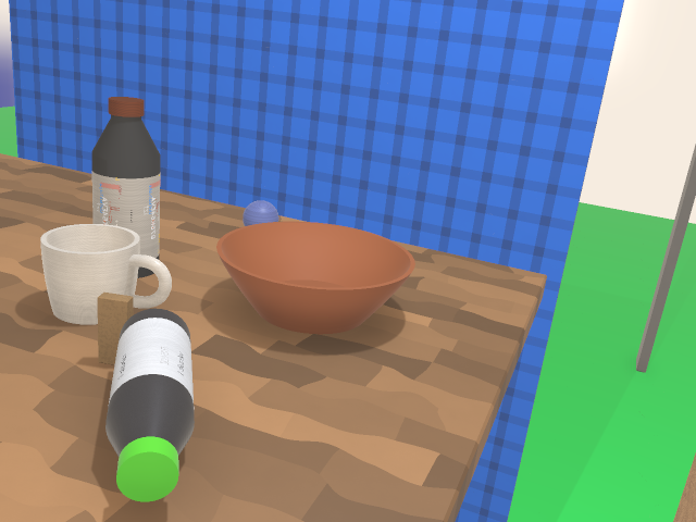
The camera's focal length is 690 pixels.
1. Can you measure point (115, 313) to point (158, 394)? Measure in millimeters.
120
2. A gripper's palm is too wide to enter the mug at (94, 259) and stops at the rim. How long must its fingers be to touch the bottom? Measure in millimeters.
58
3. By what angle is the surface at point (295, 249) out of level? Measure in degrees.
56
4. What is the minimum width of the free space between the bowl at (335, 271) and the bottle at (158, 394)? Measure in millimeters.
69
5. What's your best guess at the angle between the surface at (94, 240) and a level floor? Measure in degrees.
87
